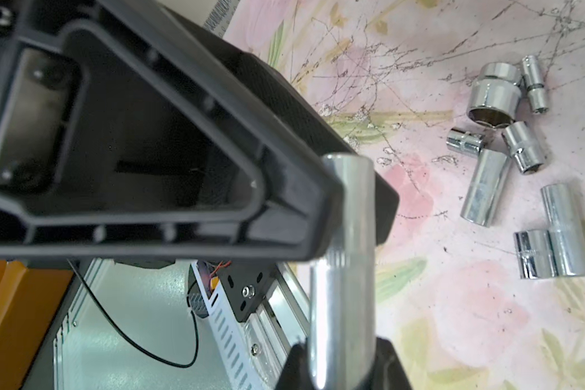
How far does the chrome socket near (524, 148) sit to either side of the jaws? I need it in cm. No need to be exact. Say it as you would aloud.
Right by twelve centimetres

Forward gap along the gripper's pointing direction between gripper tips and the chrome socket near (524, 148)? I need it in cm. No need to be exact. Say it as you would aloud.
Fifteen centimetres

